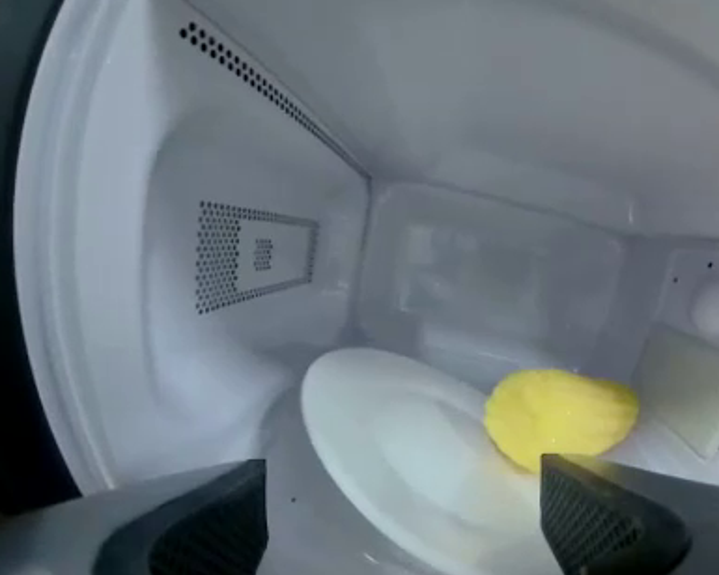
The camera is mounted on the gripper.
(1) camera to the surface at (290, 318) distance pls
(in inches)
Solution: Somewhere near 8.4 in.
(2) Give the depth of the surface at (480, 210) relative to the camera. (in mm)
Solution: Looks like 248 mm.
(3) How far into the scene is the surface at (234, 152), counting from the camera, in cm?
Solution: Estimated at 11.9 cm.
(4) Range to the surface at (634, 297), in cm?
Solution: Roughly 18.1 cm.
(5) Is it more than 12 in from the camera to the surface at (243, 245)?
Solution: No.
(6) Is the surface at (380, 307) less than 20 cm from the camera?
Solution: No.
